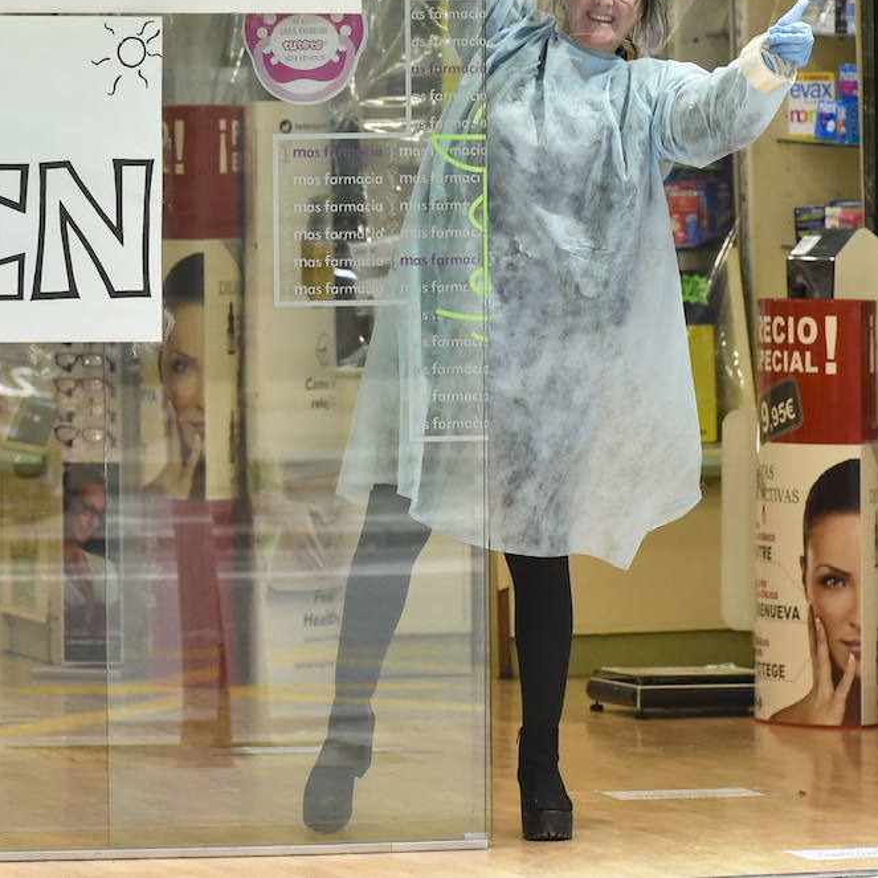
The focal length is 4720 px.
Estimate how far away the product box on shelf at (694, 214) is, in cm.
1201.6
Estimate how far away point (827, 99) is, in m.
11.695
